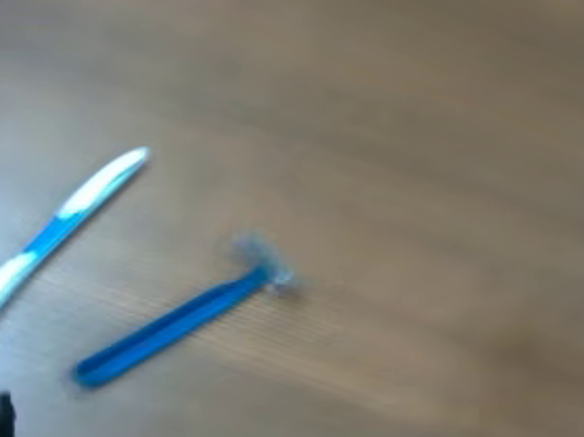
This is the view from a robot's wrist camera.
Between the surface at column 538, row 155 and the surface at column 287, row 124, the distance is 17.0 centimetres.
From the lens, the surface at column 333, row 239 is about 38.9 centimetres away.
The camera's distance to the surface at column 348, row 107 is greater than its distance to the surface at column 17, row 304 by 8.5 centimetres.
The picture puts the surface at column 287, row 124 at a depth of 41.7 centimetres.
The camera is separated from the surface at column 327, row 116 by 42.5 centimetres.
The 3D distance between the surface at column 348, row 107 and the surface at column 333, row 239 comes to 9.3 centimetres.
